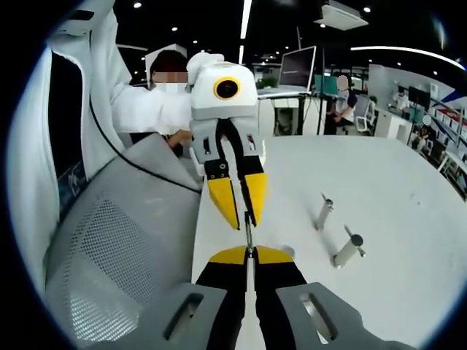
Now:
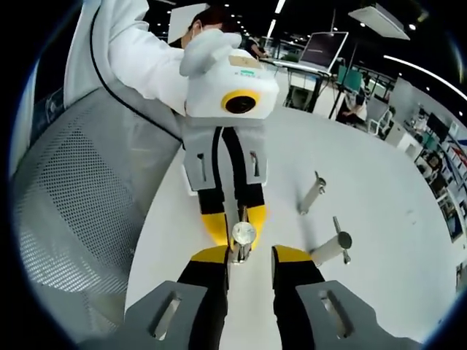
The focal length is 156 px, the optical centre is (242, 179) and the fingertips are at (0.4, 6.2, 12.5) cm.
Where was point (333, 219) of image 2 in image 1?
[344, 226]
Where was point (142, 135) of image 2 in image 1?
[166, 195]
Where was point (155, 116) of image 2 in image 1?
[171, 175]
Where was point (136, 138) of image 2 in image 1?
[161, 199]
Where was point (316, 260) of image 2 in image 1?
[339, 262]
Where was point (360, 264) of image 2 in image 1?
[377, 259]
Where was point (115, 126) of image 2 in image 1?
[141, 192]
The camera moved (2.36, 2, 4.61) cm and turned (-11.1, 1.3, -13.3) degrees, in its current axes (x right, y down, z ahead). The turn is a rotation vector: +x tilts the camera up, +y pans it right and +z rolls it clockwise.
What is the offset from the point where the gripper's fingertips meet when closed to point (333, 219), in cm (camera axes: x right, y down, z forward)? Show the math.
Same point in image 1: (344, 226)
Lens distortion: too large to triangulate
Estimated depth ~ 13.8 cm
Right of the camera ~ 9.5 cm
Down from the camera ~ 4.2 cm
Offset = (right, down, depth) - fingertips = (9.5, 4.2, 13.8) - (0.4, 6.2, 12.5) = (9.1, -2.0, 1.3) cm
If I closed now, would that point be between the fingertips? no
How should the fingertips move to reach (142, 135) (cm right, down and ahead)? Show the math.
Same point in image 1: (166, 195)
Lens distortion: too large to triangulate
Estimated depth ~ 22.2 cm
Right of the camera ~ -17.4 cm
Down from the camera ~ -7.6 cm
Offset = (right, down, depth) - fingertips = (-17.4, -7.6, 22.2) - (0.4, 6.2, 12.5) = (-17.8, -13.8, 9.7) cm
If I closed now, would that point be between the fingertips? no
